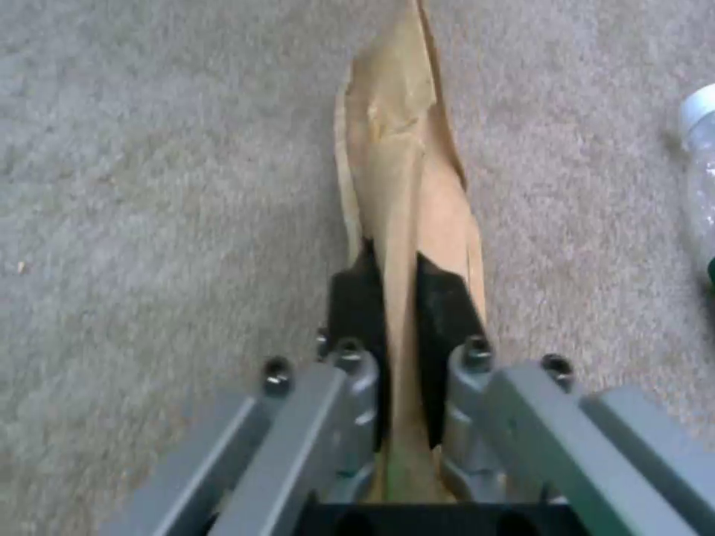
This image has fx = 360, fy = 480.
> How far from the camera would you say the paper bag at (406, 193) is?
125 millimetres.
> Any idea how far the paper bag at (406, 193) is from the point at (142, 385)?
113 millimetres.
> please estimate depth for the point at (142, 385)
137 millimetres.
> Camera-to-point at (674, 161) range?
261 millimetres.
> What's the distance to the point at (341, 230) from the camera position?
174 millimetres.
> Is the point at (618, 368) at less than 93 millimetres from the camera? (yes/no)
No.
> Between the point at (618, 368) and the point at (395, 183), what's the distance?
158 millimetres.
